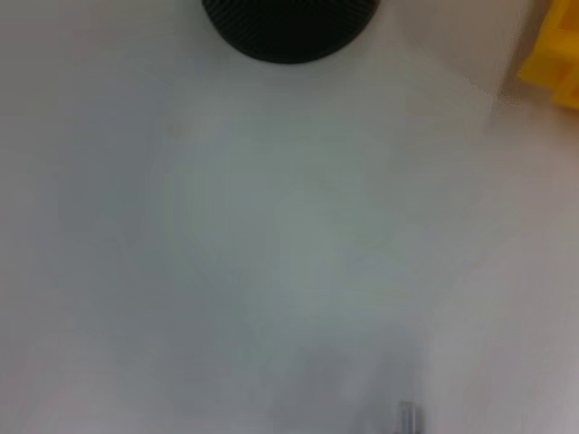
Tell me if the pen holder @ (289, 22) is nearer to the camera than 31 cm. yep
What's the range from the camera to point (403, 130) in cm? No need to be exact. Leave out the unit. 22
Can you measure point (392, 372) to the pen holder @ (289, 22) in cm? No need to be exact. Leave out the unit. 14
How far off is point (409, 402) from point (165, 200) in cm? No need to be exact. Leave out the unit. 12
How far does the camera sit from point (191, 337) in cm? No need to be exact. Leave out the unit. 21
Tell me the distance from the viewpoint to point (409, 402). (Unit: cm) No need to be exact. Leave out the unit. 21
